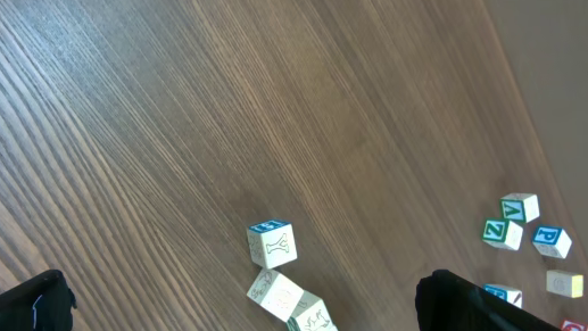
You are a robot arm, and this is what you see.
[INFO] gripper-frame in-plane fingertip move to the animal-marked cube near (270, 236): Right: 1.7 cm, down: 11.4 cm.
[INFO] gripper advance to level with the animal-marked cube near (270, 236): 16.8 cm.
